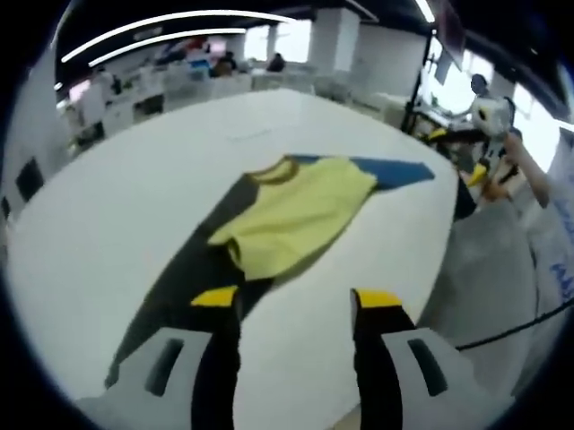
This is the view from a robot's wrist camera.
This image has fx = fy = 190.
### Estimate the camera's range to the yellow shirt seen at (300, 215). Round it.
0.30 metres.

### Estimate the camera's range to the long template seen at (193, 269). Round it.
0.22 metres.

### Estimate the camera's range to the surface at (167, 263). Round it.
0.22 metres.

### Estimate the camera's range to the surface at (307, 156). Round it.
0.45 metres.

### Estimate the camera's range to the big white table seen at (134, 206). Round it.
0.28 metres.

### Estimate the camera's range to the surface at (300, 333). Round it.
0.19 metres.

